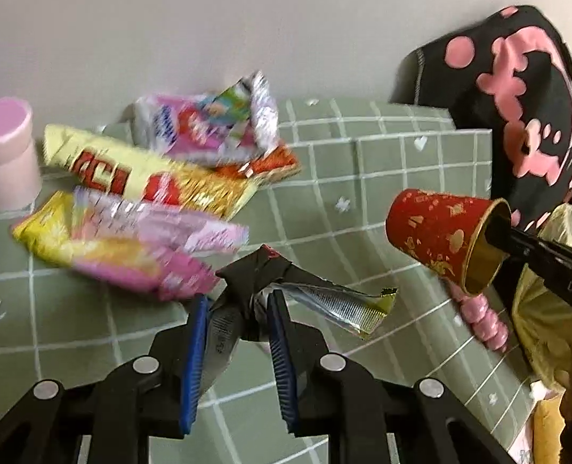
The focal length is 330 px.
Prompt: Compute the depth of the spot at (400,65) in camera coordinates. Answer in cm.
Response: 31

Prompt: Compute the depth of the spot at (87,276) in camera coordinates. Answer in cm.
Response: 18

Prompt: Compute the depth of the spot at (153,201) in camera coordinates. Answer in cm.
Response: 20

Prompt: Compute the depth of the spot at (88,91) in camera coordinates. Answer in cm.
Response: 20

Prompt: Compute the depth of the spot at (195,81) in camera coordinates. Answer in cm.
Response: 24

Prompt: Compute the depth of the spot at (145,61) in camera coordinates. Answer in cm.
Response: 20

